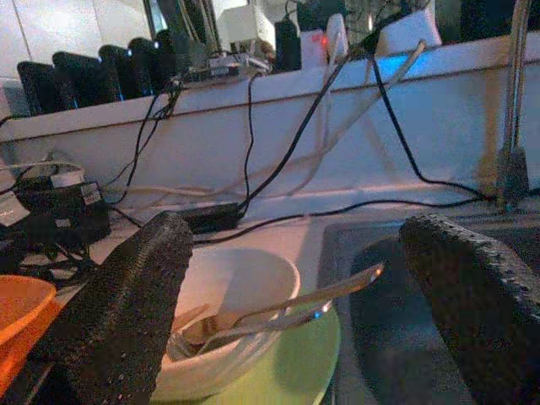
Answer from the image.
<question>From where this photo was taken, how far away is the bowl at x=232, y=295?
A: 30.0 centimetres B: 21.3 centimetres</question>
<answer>A</answer>
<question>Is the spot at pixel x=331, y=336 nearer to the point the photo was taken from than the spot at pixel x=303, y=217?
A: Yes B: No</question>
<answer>A</answer>
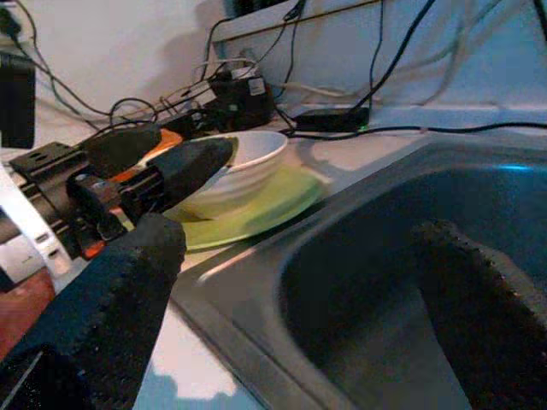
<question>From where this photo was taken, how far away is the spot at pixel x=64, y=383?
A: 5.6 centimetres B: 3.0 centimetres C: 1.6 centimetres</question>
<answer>A</answer>
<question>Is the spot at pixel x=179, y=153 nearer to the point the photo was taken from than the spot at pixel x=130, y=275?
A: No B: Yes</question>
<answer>A</answer>
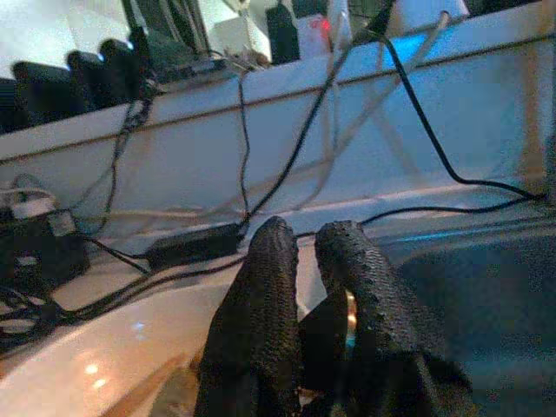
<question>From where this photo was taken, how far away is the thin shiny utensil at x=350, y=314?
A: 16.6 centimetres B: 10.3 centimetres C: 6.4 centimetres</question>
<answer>C</answer>
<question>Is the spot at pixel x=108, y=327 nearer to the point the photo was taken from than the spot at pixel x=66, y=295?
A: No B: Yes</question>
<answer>B</answer>
